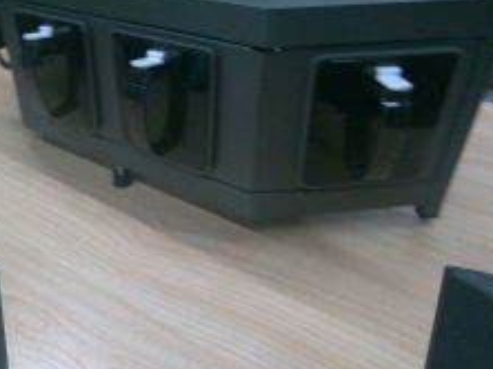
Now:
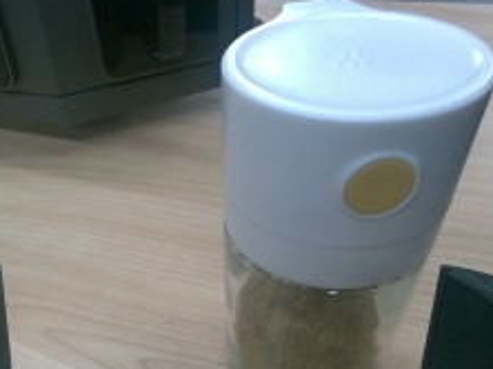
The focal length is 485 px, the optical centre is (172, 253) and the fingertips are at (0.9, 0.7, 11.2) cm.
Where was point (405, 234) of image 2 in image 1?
out of view
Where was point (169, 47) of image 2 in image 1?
[376, 171]
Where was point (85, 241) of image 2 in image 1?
[255, 349]
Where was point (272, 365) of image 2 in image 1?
out of view
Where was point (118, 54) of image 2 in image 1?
[316, 163]
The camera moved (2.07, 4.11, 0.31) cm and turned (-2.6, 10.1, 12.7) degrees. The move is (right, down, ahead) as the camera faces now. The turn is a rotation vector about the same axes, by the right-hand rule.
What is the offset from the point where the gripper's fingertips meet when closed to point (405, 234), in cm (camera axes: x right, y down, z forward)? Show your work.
In image 1: out of view, so can't triangulate
Depth by eye ≈ 12.1 cm
Right of the camera = (x - centre x) · depth / focal length = (405 - 172) · 12.1 / 485 = 5.8 cm
Down from the camera = (y - centre y) · depth / focal length = (234 - 253) · 12.1 / 485 = -0.5 cm
Offset = (right, down, depth) - fingertips = (5.8, -0.5, 12.1) - (0.9, 0.7, 11.2) = (4.9, -1.2, 0.9) cm
Would closing now pinch that exact spot? maybe
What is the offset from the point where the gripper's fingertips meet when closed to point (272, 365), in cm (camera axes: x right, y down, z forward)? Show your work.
In image 1: out of view, so can't triangulate
Depth by eye ≈ 17.1 cm
Right of the camera = (x - centre x) · depth / focal length = (272 - 172) · 17.1 / 485 = 3.5 cm
Down from the camera = (y - centre y) · depth / focal length = (365 - 253) · 17.1 / 485 = 3.9 cm
Offset = (right, down, depth) - fingertips = (3.5, 3.9, 17.1) - (0.9, 0.7, 11.2) = (2.6, 3.2, 5.9) cm
Would closing now pinch that exact spot? no
